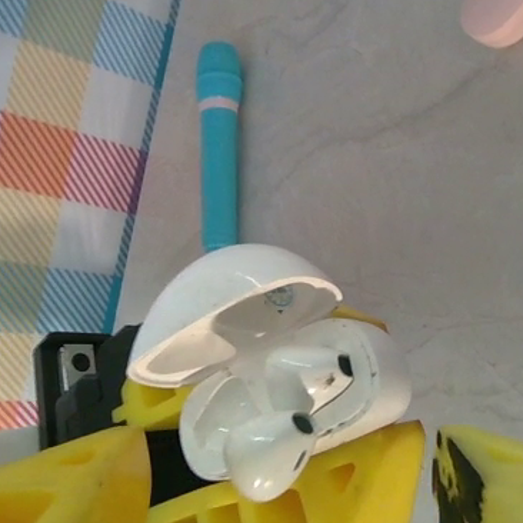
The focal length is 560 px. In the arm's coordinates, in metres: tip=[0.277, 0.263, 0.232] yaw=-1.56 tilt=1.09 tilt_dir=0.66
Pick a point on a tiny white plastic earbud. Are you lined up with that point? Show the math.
Tiny white plastic earbud: at (269, 449)
Going straight down, the gripper lands at: (289, 455)
Offset right in the picture ≈ 0.000 m
Offset up in the picture ≈ 0.001 m
Picture right, in the arm's axes = (cos(yaw), sin(yaw)) = (cos(-1.56), sin(-1.56)) = (0.011, -1.000)
Picture up, in the arm's axes = (-sin(yaw), cos(yaw)) = (1.000, 0.011)
Move = offset right × picture right + offset up × picture up = 0.000 × (0.011, -1.000) + 0.001 × (1.000, 0.011) = (0.001, 0.000) m
Target = tip + move = (0.277, 0.263) + (0.001, 0.000) = (0.278, 0.263) m
Distance to move = √(0.001² + 0.000²) = 0.001 m
Lined up (within 0.02 m)? 0.001 < 0.02, so yes
